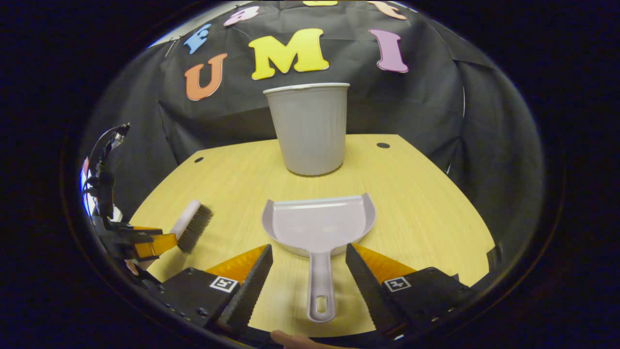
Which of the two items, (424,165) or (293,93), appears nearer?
(293,93)

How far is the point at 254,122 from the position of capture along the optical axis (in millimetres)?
534

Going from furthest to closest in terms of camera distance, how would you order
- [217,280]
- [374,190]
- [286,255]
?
[374,190], [286,255], [217,280]

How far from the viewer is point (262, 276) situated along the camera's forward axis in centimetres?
10.8

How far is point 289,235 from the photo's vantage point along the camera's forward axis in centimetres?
23.3

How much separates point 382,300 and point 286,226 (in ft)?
0.67

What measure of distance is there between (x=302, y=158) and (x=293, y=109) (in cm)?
11.5

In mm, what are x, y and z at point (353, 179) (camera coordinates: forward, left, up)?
(338, -104, 25)

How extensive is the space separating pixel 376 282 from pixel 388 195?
0.25m

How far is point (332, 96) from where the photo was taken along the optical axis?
0.772ft

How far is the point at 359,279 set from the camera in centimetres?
10.0

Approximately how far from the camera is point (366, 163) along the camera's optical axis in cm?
38.6

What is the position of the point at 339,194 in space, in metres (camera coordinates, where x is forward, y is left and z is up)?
(0.307, -0.065, -0.009)

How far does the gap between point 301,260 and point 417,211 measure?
0.745ft

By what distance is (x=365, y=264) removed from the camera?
0.10 metres

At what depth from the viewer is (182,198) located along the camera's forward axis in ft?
1.12

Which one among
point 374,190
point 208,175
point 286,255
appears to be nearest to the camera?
point 286,255

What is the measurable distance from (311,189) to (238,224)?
163mm

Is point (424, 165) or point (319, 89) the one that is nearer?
point (319, 89)

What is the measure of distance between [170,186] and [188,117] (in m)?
0.36

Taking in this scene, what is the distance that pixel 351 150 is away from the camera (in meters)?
0.45

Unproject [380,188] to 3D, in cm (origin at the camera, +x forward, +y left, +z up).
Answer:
(30.6, -15.6, 0.4)

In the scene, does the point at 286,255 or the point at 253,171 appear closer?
the point at 286,255
